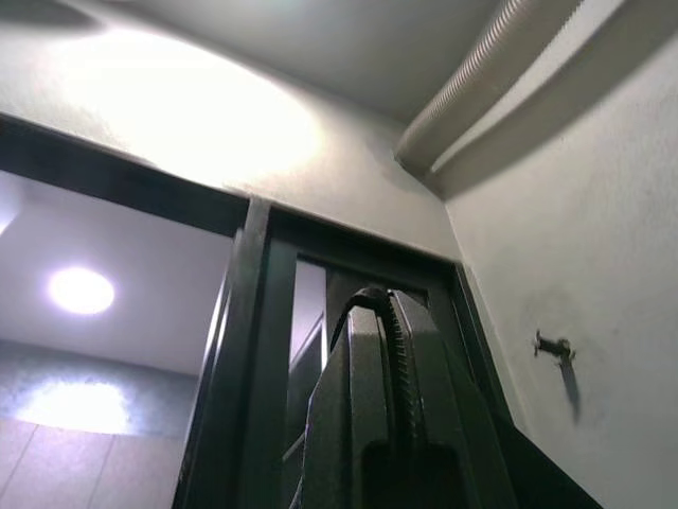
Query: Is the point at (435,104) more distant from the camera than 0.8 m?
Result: Yep
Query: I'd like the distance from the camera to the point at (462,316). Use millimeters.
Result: About 1010 mm
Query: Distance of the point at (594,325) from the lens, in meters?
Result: About 0.749 m
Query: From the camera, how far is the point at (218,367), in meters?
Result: About 0.694 m
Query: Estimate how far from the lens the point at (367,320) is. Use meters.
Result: About 0.090 m
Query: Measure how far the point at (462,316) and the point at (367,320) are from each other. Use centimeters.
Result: About 97.4 cm
